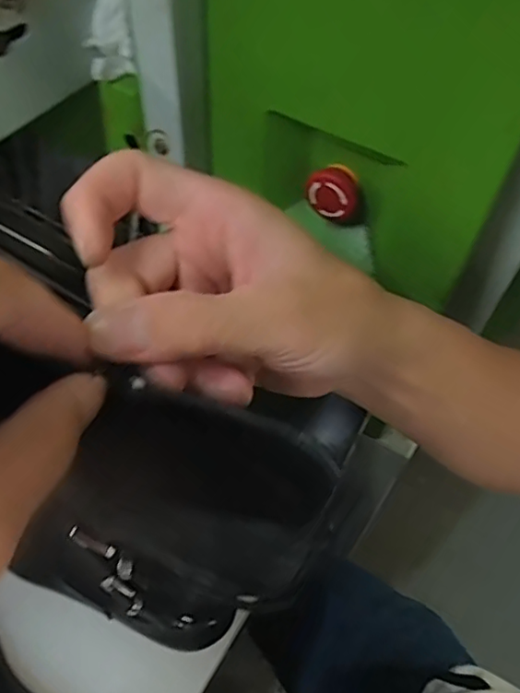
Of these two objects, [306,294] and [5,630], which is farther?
[5,630]

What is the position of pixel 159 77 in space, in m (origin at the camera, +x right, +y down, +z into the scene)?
(-0.062, -0.165, 0.350)

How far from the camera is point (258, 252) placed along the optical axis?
222 millimetres

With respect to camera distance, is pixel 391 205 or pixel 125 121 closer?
pixel 391 205

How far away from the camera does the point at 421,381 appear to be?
282mm

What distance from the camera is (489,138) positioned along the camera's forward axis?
278mm

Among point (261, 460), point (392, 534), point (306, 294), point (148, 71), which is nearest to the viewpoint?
point (261, 460)

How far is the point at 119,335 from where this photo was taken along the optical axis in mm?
194

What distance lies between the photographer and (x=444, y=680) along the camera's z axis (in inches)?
20.46

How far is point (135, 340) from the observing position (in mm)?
193

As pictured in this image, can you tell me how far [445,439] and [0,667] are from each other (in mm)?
344

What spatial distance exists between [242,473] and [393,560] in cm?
78.0

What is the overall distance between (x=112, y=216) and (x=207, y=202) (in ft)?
0.119

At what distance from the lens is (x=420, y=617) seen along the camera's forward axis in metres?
0.623

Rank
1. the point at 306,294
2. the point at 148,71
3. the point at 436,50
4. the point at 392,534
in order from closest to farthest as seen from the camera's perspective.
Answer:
1. the point at 306,294
2. the point at 436,50
3. the point at 148,71
4. the point at 392,534

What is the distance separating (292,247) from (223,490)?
0.316 feet

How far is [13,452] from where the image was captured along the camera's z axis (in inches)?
5.67

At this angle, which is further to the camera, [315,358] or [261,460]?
[315,358]

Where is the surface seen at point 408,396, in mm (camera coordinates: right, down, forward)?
(75, 25, 287)

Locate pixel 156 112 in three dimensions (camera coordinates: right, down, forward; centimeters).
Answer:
(-6.8, -15.2, 37.2)

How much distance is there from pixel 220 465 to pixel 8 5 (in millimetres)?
309

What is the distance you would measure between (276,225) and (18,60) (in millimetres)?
245

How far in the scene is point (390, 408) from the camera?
298 mm
